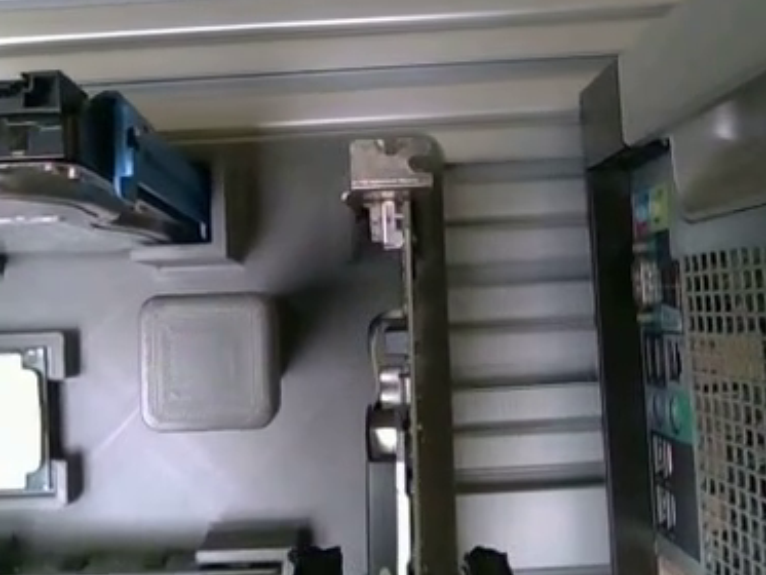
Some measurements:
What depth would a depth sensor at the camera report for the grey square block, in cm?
17.0
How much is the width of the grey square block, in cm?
2.9
